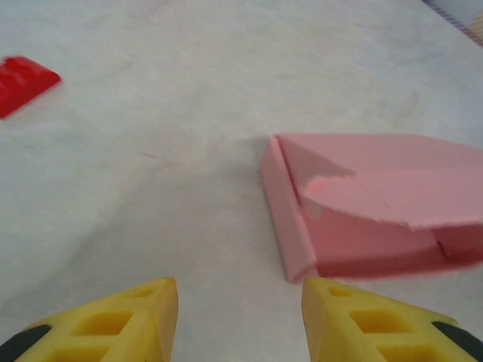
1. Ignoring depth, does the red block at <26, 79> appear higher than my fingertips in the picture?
yes
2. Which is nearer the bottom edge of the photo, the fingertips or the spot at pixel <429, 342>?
the spot at pixel <429, 342>
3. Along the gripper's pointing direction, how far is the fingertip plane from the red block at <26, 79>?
19.0 cm
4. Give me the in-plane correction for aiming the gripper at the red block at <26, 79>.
17.7 cm to the left, 4.2 cm up
